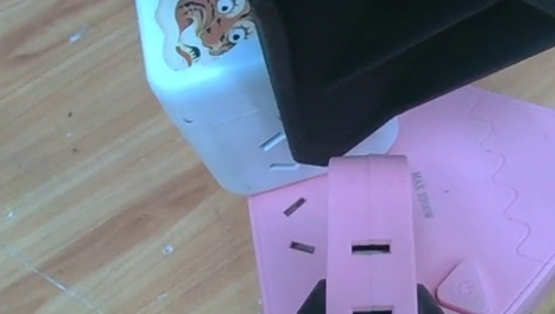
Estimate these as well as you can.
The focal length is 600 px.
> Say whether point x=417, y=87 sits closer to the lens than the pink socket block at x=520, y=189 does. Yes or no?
Yes.
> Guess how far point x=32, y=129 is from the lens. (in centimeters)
24.2 centimeters.
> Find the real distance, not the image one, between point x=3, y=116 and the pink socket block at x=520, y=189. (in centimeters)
19.0 centimeters.
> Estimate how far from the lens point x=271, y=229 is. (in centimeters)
17.7 centimeters.
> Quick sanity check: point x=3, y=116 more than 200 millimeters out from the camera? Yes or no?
Yes.
